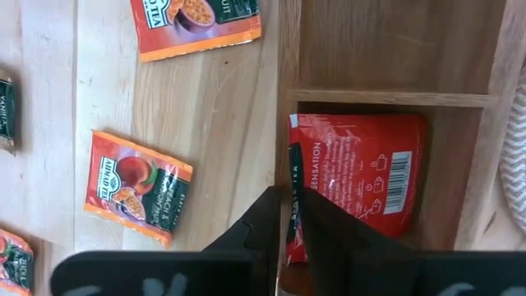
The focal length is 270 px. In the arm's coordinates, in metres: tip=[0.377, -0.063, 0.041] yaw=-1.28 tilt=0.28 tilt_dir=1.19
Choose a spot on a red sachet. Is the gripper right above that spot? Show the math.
Red sachet: at (362, 178)
Going straight down, the gripper lands at: (300, 165)
Offset right in the image: about 0.030 m
Offset up in the image: about 0.006 m, after correcting for the viewing angle (in raw pixels, the point is below the landing spot)
Image right, in the arm's axes = (cos(yaw), sin(yaw)) = (cos(-1.28), sin(-1.28)) = (0.287, -0.958)
Image up, in the arm's axes = (-sin(yaw), cos(yaw)) = (0.958, 0.287)
Move = offset right * image right + offset up * image up = 0.030 * (0.287, -0.958) + 0.006 * (0.958, 0.287) = (0.014, -0.027) m
Goal = tip + move = (0.377, -0.063) + (0.014, -0.027) = (0.391, -0.090) m
Length of the move = sqrt(0.014^2 + (-0.027)^2) = 0.030 m
Lined up (within 0.02 m)? 0.030 >= 0.02, so no
